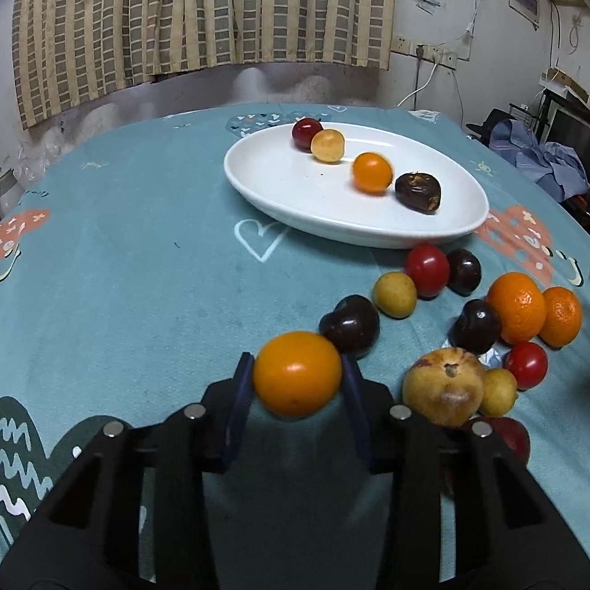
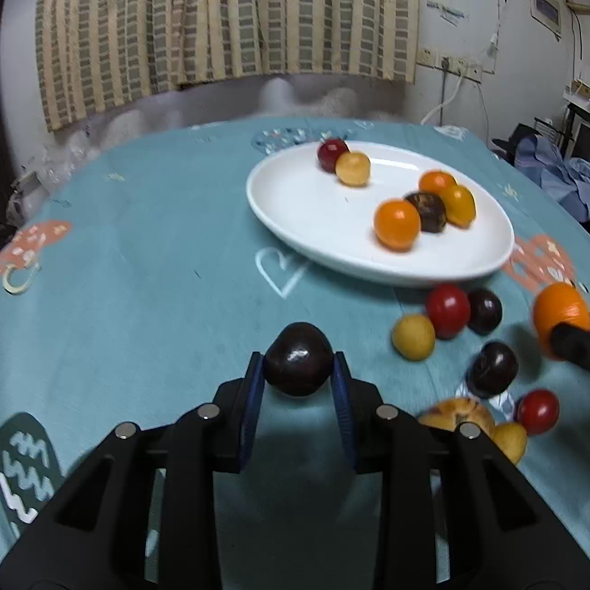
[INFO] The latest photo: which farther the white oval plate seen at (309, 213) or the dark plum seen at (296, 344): The white oval plate
